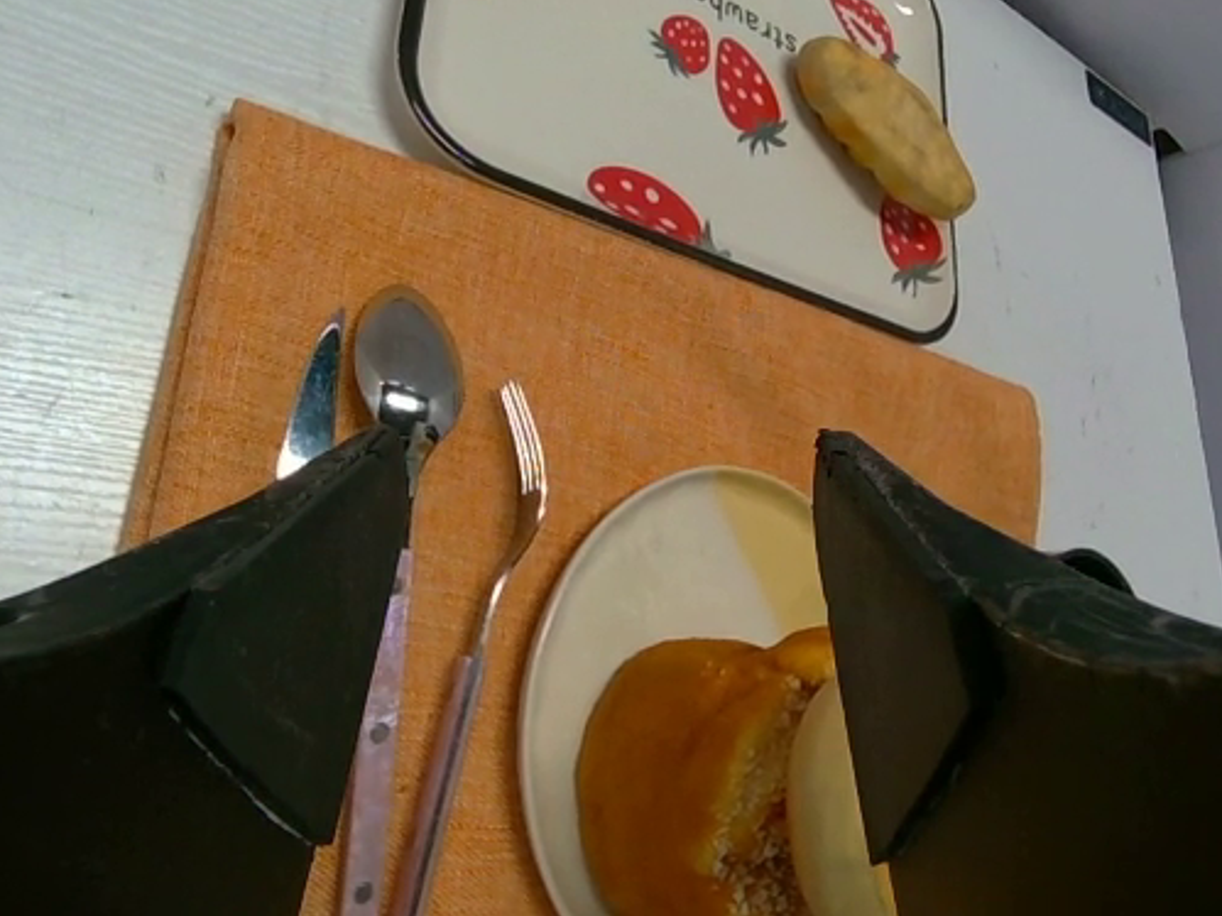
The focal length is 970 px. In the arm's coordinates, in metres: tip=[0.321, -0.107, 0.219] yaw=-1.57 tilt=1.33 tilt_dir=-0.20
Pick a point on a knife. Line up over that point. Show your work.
Knife: at (312, 420)
Spot straight below the gripper: (214, 579)
Offset right in the image ~ 0.021 m
Offset up in the image ~ 0.053 m
Image right, in the arm's axes = (cos(yaw), sin(yaw)) = (cos(-1.57), sin(-1.57)) = (0.001, -1.000)
Image up, in the arm's axes = (-sin(yaw), cos(yaw)) = (1.000, 0.001)
Move = offset right * image right + offset up * image up = 0.021 * (0.001, -1.000) + 0.053 * (1.000, 0.001) = (0.053, -0.021) m
Target = tip + move = (0.321, -0.107) + (0.053, -0.021) = (0.374, -0.128) m
Length of the move = sqrt(0.053**2 + (-0.021)**2) = 0.057 m
Lined up before the move (within 0.02 m)? 0.057 >= 0.02, so no
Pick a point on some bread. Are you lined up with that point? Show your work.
Bread: at (689, 738)
Spot straight below the gripper: (214, 579)
Offset right in the image ~ 0.140 m
Offset up in the image ~ -0.044 m
Image right, in the arm's axes = (cos(yaw), sin(yaw)) = (cos(-1.57), sin(-1.57)) = (0.001, -1.000)
Image up, in the arm's axes = (-sin(yaw), cos(yaw)) = (1.000, 0.001)
Move = offset right * image right + offset up * image up = 0.140 * (0.001, -1.000) + (-0.044) * (1.000, 0.001) = (-0.044, -0.140) m
Target = tip + move = (0.321, -0.107) + (-0.044, -0.140) = (0.277, -0.247) m
Length of the move = sqrt((-0.044)**2 + (-0.140)**2) = 0.147 m
Lined up (within 0.02 m)? 0.147 >= 0.02, so no
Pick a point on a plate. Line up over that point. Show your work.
Plate: at (704, 554)
Spot straight below the gripper: (214, 579)
Offset right in the image ~ 0.192 m
Offset up in the image ~ 0.027 m
Image right, in the arm's axes = (cos(yaw), sin(yaw)) = (cos(-1.57), sin(-1.57)) = (0.001, -1.000)
Image up, in the arm's axes = (-sin(yaw), cos(yaw)) = (1.000, 0.001)
Move = offset right * image right + offset up * image up = 0.192 * (0.001, -1.000) + 0.027 * (1.000, 0.001) = (0.027, -0.192) m
Target = tip + move = (0.321, -0.107) + (0.027, -0.192) = (0.348, -0.299) m
Length of the move = sqrt(0.027**2 + (-0.192)**2) = 0.194 m
Lined up before the move (within 0.02 m)? 0.194 >= 0.02, so no
